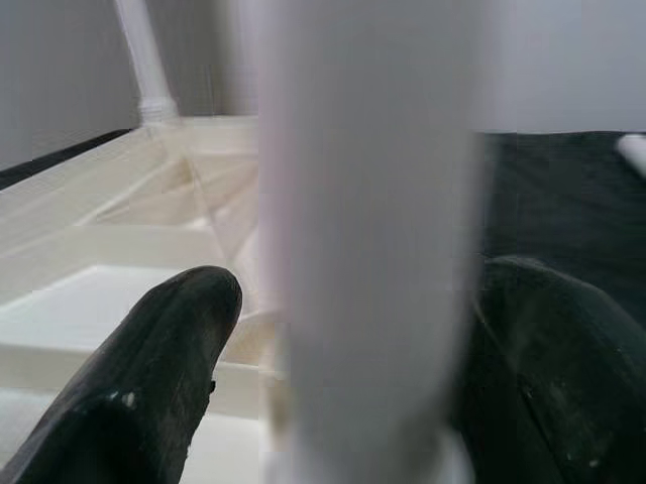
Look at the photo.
Q1. Depth to pixel (x=209, y=280), please.
(A) 8.3 cm
(B) 3.9 cm
(C) 37.9 cm
(D) 17.8 cm
A1. A

Q2. What's the depth of pixel (x=502, y=290) in this frame?
(A) 14.1 cm
(B) 7.7 cm
A2. B

Q3. How far off is pixel (x=547, y=415) from pixel (x=411, y=421)?
(A) 5.6 cm
(B) 3.7 cm
(C) 2.5 cm
A3. C

Q4. Give the depth of pixel (x=547, y=415) relative to the camera.
(A) 6.8 cm
(B) 3.1 cm
(C) 14.9 cm
A4. A

Q5. Roughly how far is pixel (x=209, y=280) from pixel (x=502, y=290) in the actual scene?
(A) 2.9 cm
(B) 0.7 cm
(C) 5.7 cm
(D) 1.5 cm
A5. C

Q6. I want to know how far pixel (x=179, y=296) is from the camera.
(A) 7.4 cm
(B) 15.0 cm
(C) 3.6 cm
A6. A

